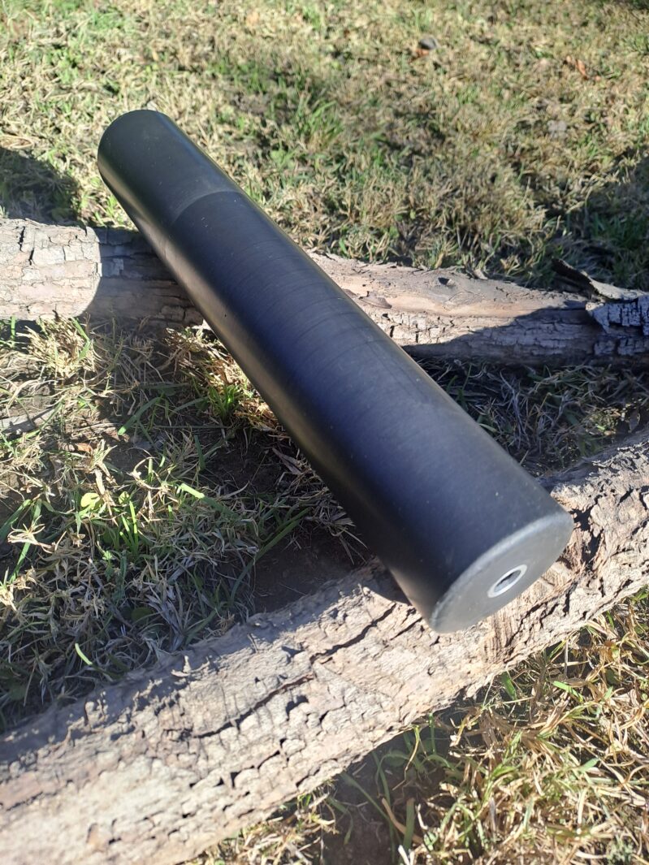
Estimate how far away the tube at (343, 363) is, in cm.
24.7
